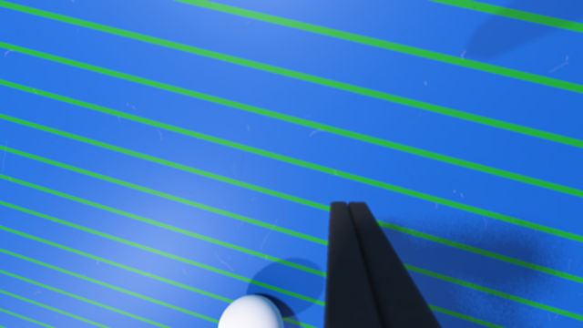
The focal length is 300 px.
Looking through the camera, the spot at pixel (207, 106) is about 16 cm away.
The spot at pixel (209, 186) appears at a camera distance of 18 cm.
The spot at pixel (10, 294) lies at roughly 24 cm from the camera.
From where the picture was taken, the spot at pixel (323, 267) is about 18 cm away.
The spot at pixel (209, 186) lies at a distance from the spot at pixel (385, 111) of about 11 cm.
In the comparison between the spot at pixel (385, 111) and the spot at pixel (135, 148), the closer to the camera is the spot at pixel (385, 111).
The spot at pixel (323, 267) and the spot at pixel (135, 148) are 13 cm apart.
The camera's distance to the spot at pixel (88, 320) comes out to 24 cm.
